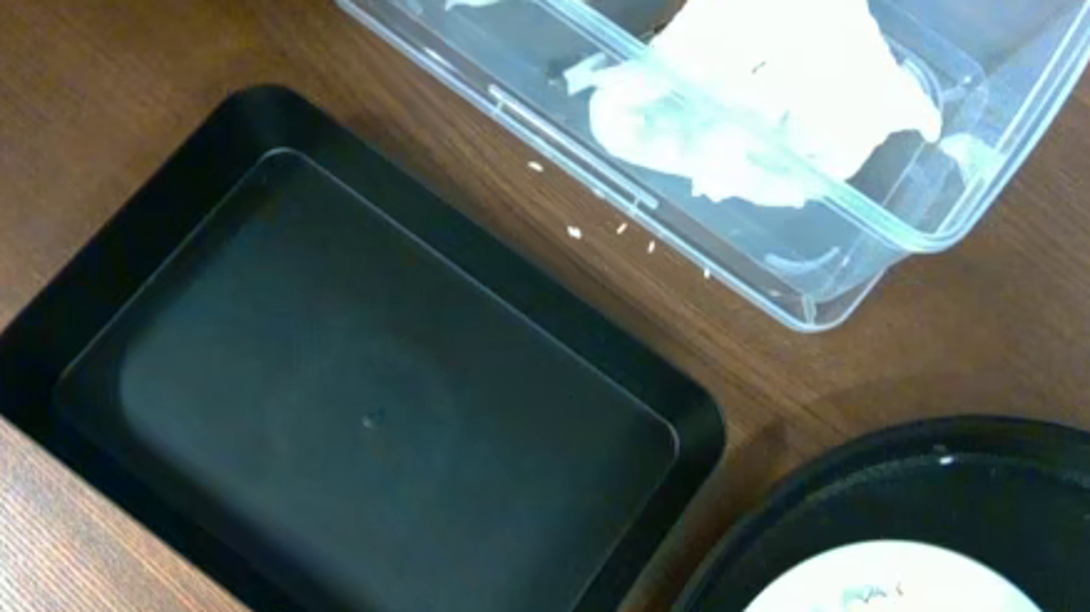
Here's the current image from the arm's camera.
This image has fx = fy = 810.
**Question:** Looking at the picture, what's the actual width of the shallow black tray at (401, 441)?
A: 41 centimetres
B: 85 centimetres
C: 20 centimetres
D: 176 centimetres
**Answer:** C

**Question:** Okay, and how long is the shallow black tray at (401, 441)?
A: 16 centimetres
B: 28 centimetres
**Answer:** B

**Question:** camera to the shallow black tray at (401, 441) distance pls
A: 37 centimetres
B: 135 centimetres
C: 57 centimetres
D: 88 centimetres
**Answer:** A

